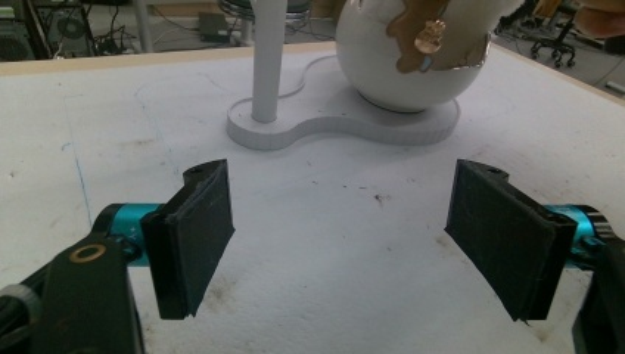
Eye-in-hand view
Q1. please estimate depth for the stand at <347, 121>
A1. about 11.3 in

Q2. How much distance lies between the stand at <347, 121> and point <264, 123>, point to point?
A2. about 2.9 in

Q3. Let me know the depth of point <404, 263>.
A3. about 7.7 in

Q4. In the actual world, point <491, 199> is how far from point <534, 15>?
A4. about 165.3 in

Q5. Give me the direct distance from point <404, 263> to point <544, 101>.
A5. about 15.3 in

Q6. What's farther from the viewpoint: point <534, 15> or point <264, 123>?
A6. point <534, 15>

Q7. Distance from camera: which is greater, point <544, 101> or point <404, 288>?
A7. point <544, 101>

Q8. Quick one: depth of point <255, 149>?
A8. about 10.0 in

